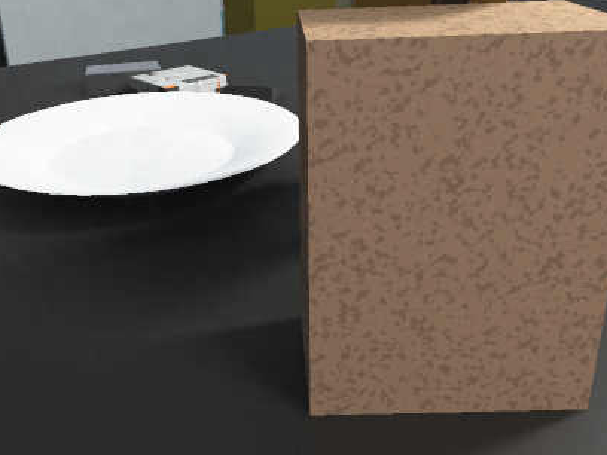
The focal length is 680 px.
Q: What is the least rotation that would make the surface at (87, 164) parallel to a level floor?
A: Roughly 0 degrees
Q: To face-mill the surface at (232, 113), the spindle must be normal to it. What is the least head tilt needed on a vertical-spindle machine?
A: Roughly 20 degrees
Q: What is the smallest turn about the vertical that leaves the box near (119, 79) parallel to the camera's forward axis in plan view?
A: Roughly 75 degrees
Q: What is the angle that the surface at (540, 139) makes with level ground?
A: Roughly 90 degrees
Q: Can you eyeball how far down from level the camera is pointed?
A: Roughly 26 degrees
